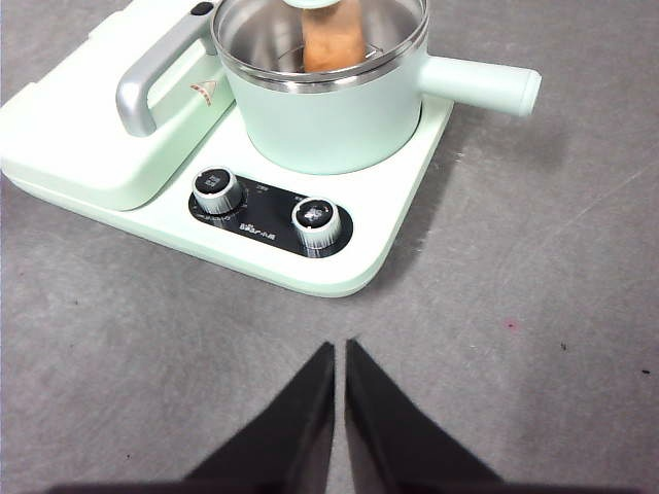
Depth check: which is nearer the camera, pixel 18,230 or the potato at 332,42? potato at 332,42
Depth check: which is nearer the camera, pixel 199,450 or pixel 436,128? pixel 199,450
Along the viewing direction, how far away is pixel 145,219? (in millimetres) 359
